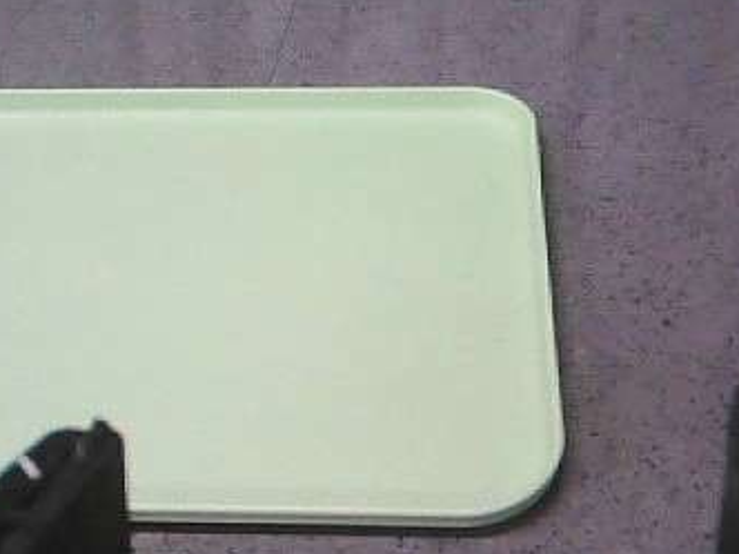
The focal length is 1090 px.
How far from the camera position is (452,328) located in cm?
42.6

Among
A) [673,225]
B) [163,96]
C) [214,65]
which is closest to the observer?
[673,225]

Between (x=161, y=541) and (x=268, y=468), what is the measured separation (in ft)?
0.136

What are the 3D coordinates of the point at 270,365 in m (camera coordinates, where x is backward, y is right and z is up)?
(-0.416, -0.037, -0.033)

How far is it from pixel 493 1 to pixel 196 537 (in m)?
0.397

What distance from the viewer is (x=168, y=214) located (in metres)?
0.485

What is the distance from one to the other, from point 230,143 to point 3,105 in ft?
0.420

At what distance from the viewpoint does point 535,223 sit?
463 millimetres

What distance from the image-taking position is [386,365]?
16.24 inches

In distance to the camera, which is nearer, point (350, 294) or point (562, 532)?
point (562, 532)

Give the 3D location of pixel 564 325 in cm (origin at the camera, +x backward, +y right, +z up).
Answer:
(-42.8, 7.6, -1.9)

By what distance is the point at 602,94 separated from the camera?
0.558 meters

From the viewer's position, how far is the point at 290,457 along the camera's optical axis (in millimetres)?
382

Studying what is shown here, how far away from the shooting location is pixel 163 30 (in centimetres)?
63.9

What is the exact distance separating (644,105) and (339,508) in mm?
290

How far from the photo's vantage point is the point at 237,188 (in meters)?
0.499

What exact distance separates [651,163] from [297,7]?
0.254 metres

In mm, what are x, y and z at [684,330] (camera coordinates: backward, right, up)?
(-422, 121, -20)

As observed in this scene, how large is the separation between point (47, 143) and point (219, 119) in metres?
0.083

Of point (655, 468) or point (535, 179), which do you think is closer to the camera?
point (655, 468)

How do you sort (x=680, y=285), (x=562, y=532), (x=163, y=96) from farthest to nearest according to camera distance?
1. (x=163, y=96)
2. (x=680, y=285)
3. (x=562, y=532)

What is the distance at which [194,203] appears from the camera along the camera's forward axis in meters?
0.491

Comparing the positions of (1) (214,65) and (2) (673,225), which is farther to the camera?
(1) (214,65)
